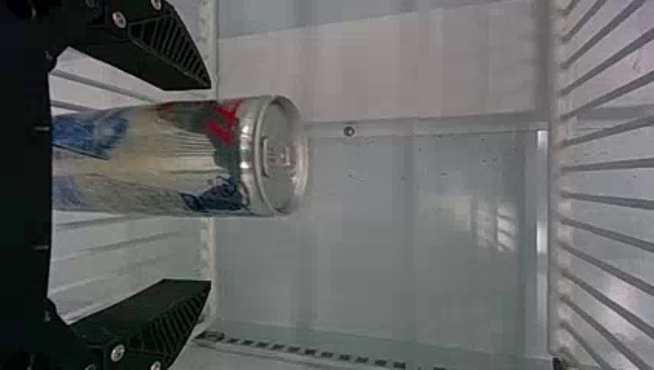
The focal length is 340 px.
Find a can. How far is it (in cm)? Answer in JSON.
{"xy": [181, 158], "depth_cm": 13.0}
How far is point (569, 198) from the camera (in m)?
0.21
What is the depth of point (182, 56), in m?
0.15
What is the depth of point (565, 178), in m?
0.22
